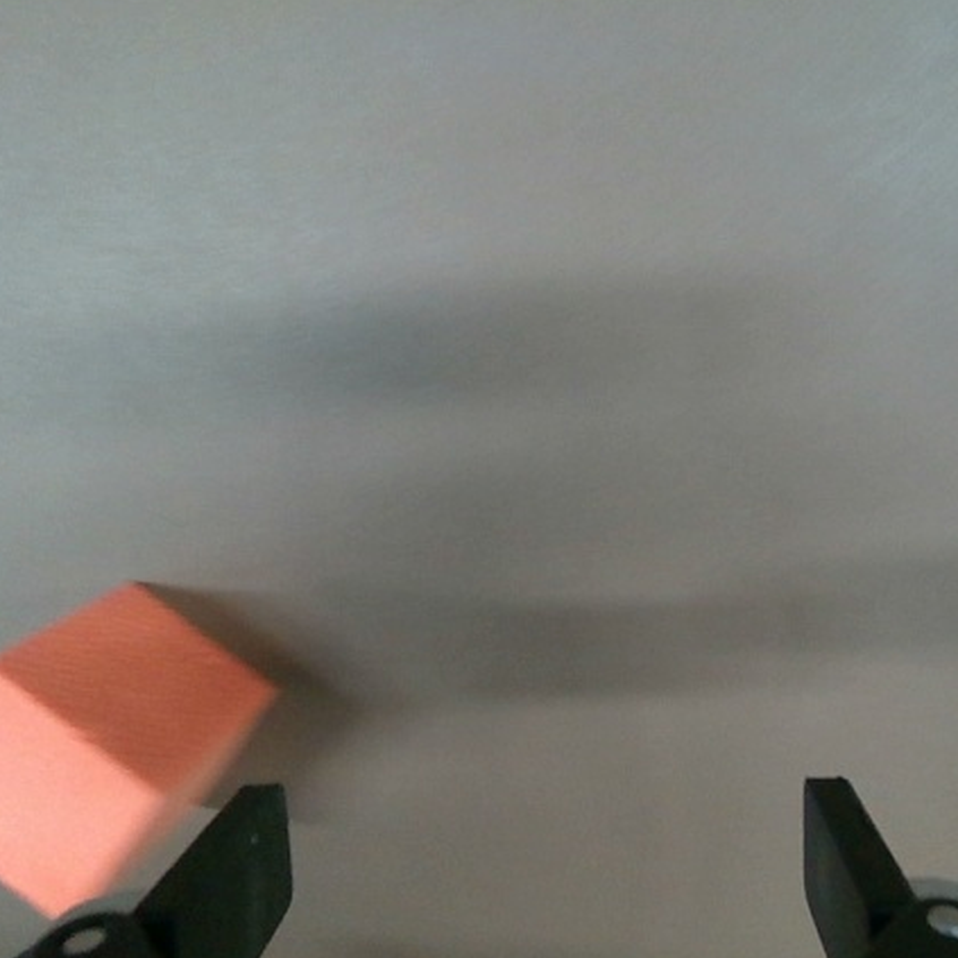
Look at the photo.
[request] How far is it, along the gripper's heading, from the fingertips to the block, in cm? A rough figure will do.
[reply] 6 cm
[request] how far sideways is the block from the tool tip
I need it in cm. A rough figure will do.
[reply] left: 13 cm
